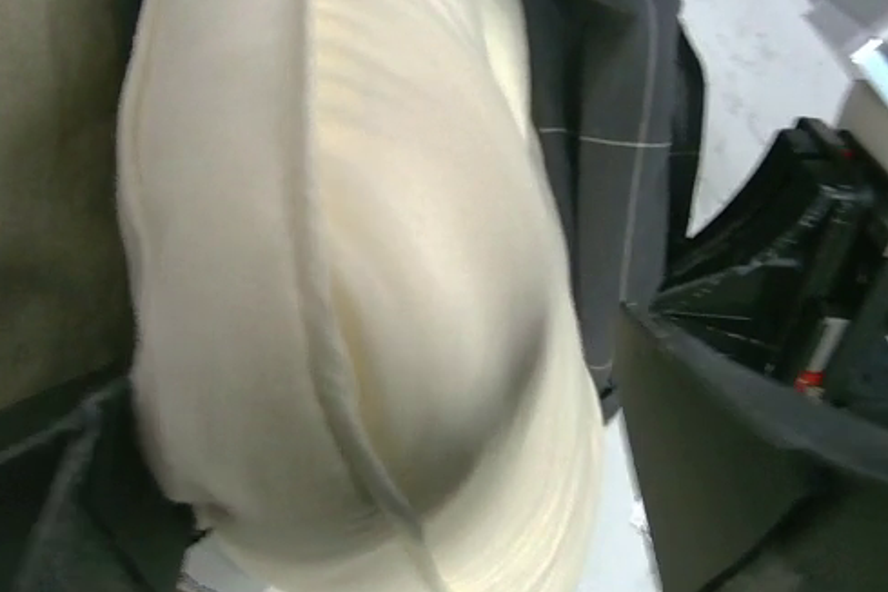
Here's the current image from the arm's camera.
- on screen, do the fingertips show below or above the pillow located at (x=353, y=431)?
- Above.
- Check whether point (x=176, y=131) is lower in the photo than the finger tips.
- No.
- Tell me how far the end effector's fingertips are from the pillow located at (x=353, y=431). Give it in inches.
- Approx. 2.1 inches.
